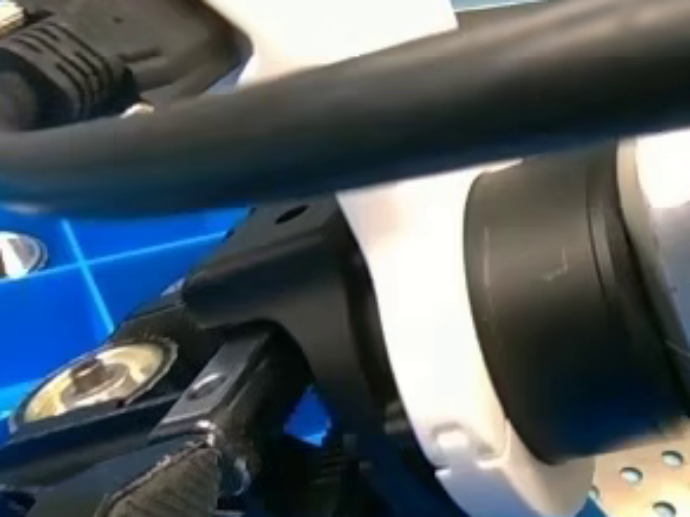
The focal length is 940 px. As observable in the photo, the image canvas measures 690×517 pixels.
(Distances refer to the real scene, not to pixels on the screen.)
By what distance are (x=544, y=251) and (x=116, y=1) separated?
0.062m

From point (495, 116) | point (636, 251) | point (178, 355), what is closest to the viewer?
point (495, 116)

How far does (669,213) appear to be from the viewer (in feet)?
0.340

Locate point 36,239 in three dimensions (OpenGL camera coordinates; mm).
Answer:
(-87, 5, -274)

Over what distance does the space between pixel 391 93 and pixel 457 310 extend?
5.7 centimetres

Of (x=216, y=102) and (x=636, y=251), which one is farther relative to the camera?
(x=636, y=251)

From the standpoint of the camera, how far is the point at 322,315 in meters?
0.127

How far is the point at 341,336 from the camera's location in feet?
0.412

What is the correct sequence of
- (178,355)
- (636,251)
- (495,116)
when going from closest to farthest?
(495,116) → (636,251) → (178,355)

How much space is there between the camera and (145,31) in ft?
0.394

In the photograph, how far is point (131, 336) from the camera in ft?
0.577

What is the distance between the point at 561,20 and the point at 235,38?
0.070 meters

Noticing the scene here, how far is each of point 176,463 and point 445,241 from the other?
1.84 inches

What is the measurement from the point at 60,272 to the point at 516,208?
0.509 feet

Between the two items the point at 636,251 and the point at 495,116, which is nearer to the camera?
the point at 495,116

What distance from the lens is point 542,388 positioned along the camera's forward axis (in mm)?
122

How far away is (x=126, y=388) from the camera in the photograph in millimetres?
160

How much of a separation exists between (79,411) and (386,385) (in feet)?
0.198

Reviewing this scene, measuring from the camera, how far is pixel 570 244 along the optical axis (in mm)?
118

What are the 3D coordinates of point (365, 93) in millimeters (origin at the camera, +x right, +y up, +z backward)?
(2, 12, -69)

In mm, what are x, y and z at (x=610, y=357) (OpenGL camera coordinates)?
(35, -13, -119)

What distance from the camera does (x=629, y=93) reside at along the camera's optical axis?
61mm

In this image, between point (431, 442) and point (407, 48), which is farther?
point (431, 442)
